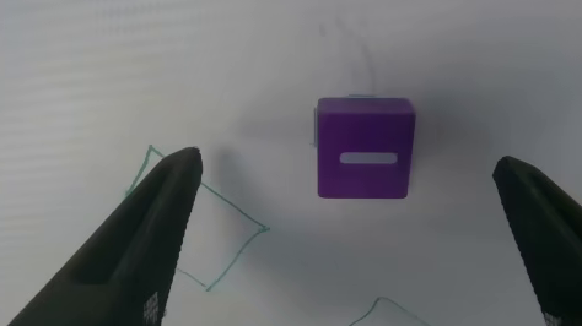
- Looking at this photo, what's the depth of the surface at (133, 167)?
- ~0.150 meters.
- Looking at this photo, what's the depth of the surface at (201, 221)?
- ~0.158 meters.
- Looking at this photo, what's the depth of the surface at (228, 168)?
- ~0.147 meters.
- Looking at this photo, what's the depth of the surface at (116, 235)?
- ~0.089 meters.
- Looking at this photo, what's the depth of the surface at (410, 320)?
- ~0.172 meters.
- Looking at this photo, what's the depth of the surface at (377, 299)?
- ~0.168 meters.
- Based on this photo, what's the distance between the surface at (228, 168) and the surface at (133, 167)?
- ~0.035 meters.
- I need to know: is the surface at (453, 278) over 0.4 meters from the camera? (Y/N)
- N.
